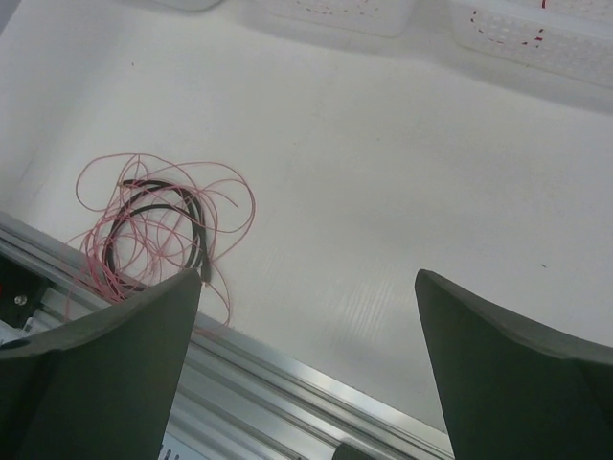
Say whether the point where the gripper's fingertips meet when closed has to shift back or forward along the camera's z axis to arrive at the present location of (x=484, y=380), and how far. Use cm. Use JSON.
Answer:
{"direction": "back", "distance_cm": 5.8}

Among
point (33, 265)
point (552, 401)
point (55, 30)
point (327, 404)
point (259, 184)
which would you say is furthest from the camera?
point (55, 30)

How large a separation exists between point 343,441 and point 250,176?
0.304 meters

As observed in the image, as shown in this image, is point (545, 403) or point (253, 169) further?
point (253, 169)

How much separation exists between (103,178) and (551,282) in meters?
0.545

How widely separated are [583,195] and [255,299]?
35.4 centimetres

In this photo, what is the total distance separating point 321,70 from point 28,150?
0.447 metres

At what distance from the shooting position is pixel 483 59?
0.421 metres

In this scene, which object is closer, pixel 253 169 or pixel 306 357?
pixel 306 357

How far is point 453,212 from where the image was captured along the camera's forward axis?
39.0 cm

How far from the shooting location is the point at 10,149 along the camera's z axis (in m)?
0.558

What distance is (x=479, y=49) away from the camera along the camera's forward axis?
0.416 m

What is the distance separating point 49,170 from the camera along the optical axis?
53.0cm

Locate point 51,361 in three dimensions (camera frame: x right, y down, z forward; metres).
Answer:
(-0.046, 0.023, 0.066)

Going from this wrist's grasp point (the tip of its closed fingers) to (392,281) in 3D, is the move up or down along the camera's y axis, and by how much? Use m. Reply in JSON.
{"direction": "down", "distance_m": 0.030}

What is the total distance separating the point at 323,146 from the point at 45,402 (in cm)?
40.5

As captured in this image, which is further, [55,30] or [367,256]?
[55,30]

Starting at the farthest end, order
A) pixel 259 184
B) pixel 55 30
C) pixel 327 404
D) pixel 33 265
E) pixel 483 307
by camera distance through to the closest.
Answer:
pixel 55 30
pixel 33 265
pixel 259 184
pixel 327 404
pixel 483 307

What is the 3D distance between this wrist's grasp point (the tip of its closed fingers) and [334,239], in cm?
26.5

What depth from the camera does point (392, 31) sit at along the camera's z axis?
449 mm

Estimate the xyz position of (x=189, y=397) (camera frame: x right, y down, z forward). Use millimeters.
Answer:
(-129, 177, 405)

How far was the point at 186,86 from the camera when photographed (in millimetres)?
508

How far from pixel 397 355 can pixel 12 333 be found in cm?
48.0

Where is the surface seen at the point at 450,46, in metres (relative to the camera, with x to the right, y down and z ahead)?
(0.167, -0.221, 0.433)

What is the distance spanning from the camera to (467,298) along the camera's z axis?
10.8cm

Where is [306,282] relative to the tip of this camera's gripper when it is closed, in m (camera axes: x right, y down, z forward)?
(0.000, 0.034, 0.259)

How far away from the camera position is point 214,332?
1.376 feet
